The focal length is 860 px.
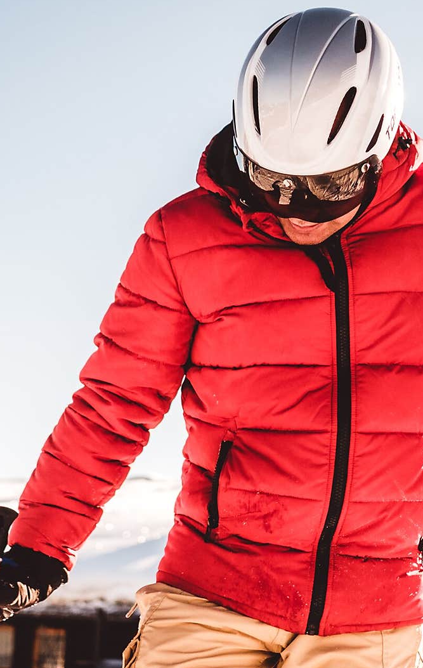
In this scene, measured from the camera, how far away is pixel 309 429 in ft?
6.15

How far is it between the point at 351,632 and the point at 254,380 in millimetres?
599

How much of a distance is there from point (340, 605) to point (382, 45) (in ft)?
4.32

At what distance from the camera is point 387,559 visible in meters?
1.90

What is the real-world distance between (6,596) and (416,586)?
93 cm

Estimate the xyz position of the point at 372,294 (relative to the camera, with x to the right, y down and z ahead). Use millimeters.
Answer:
(363, -88, 1938)

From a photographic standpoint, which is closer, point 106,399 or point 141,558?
point 106,399

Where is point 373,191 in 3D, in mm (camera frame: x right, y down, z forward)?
(373, -328, 1988)

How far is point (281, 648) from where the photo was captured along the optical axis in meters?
1.89

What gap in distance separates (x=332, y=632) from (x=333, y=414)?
18.8 inches

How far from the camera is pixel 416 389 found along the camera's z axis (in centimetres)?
192

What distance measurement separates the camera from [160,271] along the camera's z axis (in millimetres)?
2084

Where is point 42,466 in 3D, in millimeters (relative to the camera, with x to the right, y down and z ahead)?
(-428, 335, 2172)

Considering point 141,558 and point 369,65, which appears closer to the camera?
point 369,65

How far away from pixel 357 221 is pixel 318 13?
0.51 metres

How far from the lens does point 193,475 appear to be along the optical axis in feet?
6.69

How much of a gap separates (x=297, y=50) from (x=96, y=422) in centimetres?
100

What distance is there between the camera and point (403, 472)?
1.88 metres

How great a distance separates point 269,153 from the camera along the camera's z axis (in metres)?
1.96

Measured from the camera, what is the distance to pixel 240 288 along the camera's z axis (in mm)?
2003
